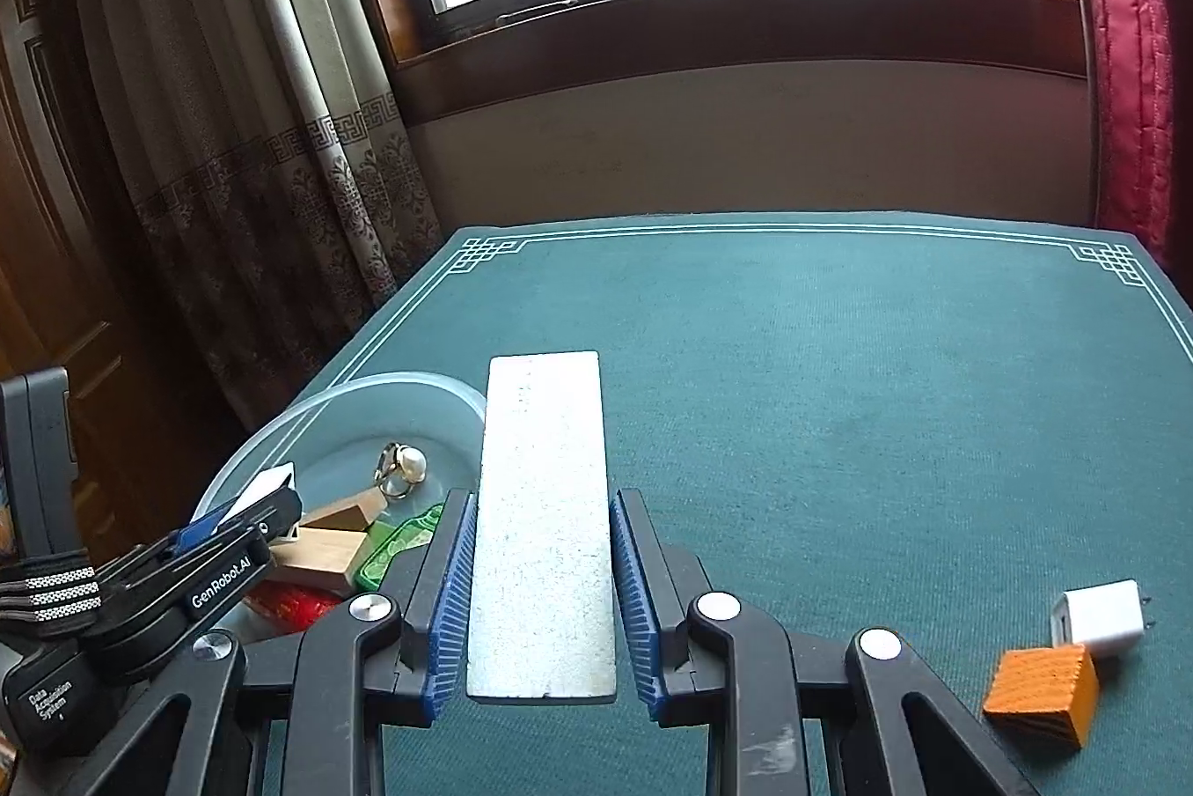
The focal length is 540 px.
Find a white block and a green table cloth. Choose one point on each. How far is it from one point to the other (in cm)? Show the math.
White block: pixel (543, 580), depth ≈ 10.3 cm
Green table cloth: pixel (914, 425), depth ≈ 24.5 cm
Offset across the image ≈ 20.1 cm
Depth offset = 24.5 - 10.3 = 14.2 cm
Straight-line distance = sqrt(offset across the image^2 + depth offset^2) = sqrt(20.1^2 + 14.2^2) = 24.6 cm
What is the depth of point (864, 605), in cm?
18.5
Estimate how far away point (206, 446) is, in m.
1.123
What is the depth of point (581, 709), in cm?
18.9
